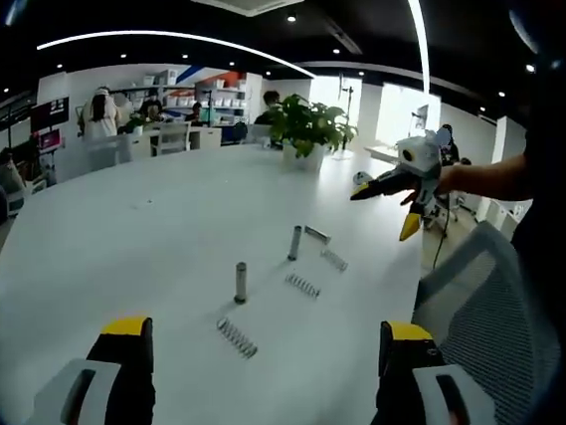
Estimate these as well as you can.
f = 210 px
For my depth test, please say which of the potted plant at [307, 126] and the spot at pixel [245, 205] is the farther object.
potted plant at [307, 126]
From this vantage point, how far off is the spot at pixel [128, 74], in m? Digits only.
3.131
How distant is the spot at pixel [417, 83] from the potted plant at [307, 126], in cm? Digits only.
517.6
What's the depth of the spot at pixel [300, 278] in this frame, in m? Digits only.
0.296
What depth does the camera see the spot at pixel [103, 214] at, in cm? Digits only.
37.1
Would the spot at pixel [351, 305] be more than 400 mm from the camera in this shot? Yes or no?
No.
